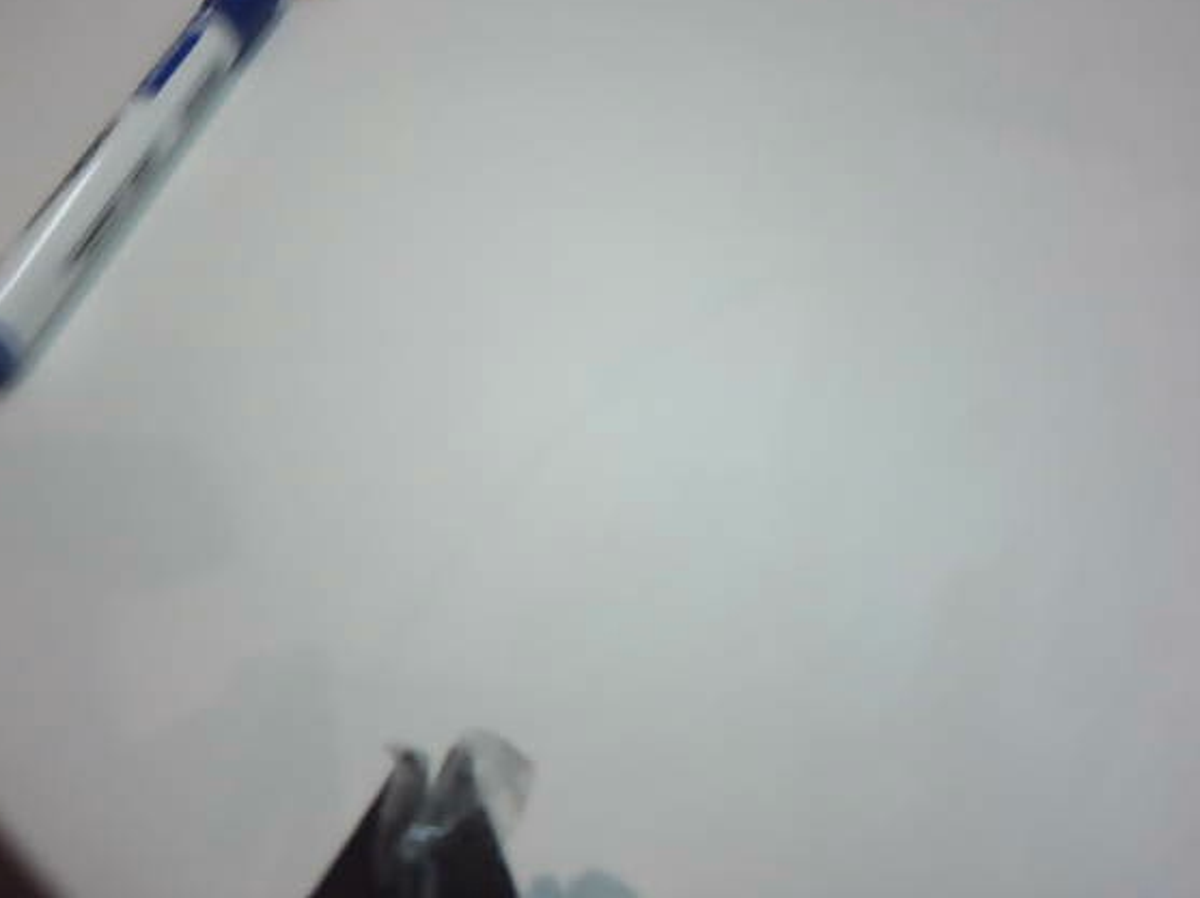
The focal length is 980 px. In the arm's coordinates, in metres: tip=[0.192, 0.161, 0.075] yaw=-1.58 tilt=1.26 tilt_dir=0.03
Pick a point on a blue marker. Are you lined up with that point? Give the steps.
Blue marker: pixel (98, 188)
Going straight down, the gripper lands: below the picture
Gap right in the picture ≈ -0.101 m
Gap up in the picture ≈ 0.148 m
Picture right, in the arm's axes = (cos(yaw), sin(yaw)) = (cos(-1.58), sin(-1.58)) = (-0.009, -1.000)
Picture up, in the arm's axes = (-sin(yaw), cos(yaw)) = (1.000, -0.009)
Move = gap right × picture right + gap up × picture up = -0.101 × (-0.009, -1.000) + 0.148 × (1.000, -0.009) = (0.149, 0.100) m
Goal = tip + move = (0.192, 0.161) + (0.149, 0.100) = (0.341, 0.261) m
Distance to move = √(0.149² + 0.100²) = 0.179 m
Lined up (within 0.02 m)? 0.179 ≥ 0.02, so no
